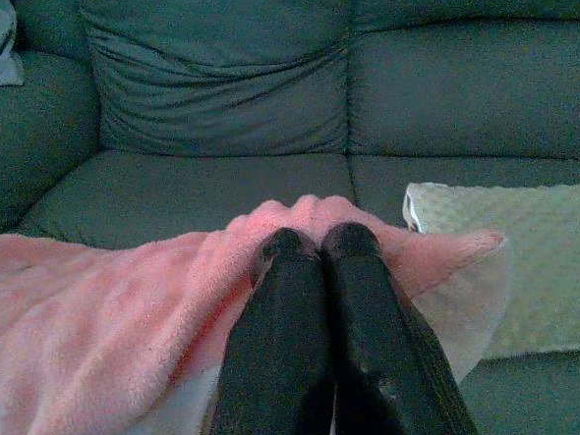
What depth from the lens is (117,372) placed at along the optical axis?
8.9cm

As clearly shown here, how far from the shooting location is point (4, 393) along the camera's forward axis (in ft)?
0.323

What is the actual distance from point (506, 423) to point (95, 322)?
0.412m

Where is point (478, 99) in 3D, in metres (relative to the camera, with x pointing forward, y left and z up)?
(0.692, -0.333, 0.209)

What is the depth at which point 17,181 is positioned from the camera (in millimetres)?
594

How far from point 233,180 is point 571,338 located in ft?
1.670

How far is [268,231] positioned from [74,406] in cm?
5.9

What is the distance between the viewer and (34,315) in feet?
0.391

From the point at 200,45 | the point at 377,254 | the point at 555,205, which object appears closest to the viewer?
the point at 377,254

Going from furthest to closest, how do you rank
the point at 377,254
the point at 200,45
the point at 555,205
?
the point at 200,45, the point at 555,205, the point at 377,254

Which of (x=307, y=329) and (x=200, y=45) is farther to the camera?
(x=200, y=45)

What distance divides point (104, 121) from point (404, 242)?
31.21 inches

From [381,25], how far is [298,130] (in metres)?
0.244

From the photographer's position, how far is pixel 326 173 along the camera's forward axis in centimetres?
69.6

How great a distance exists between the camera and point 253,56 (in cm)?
68.4

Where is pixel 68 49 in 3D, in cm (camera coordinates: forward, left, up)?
(76.7, 44.1, 33.5)

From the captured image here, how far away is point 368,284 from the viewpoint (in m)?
0.070

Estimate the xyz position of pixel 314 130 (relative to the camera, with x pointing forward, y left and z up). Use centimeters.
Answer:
(73.6, -4.5, 16.4)

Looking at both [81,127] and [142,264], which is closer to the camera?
[142,264]

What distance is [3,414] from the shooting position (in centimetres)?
9.5

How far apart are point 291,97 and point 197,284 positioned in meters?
0.664

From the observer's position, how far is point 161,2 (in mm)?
644

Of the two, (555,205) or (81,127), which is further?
(81,127)
